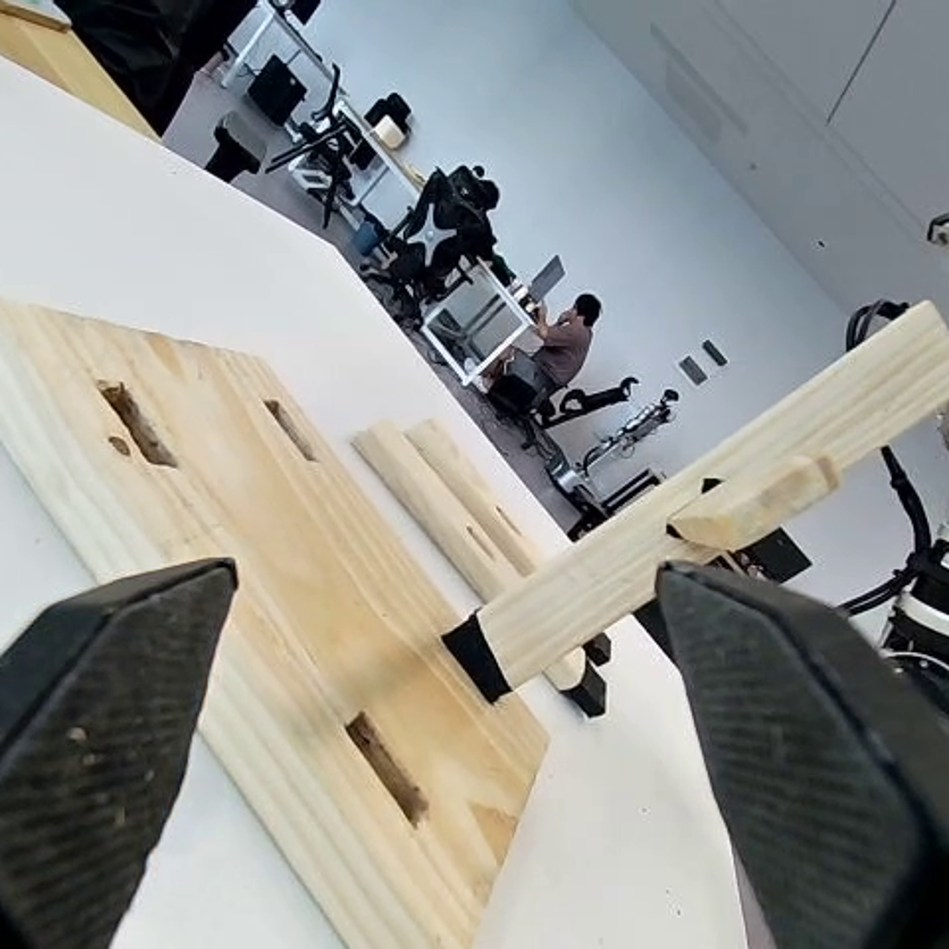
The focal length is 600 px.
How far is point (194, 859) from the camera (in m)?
0.153
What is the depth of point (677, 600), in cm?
9.0
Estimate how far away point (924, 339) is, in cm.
21.8
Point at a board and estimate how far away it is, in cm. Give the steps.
Pixel: (165, 449)
Opposite edges: (90, 321), (487, 900)
Apparent size = sqrt((487 - 90)**2 + (900 - 321)**2) = 702 px
Real size ~ 24.3 cm
Distance = focal length * real size / apparent size = 600 * 24.3 / 702 = 20.8 cm
